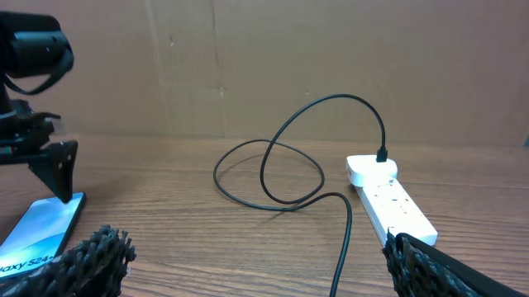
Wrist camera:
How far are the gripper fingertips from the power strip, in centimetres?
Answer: 31.2 centimetres
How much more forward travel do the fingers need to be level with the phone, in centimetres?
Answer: 18.1 centimetres
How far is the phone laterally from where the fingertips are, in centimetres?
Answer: Left by 28.9 centimetres
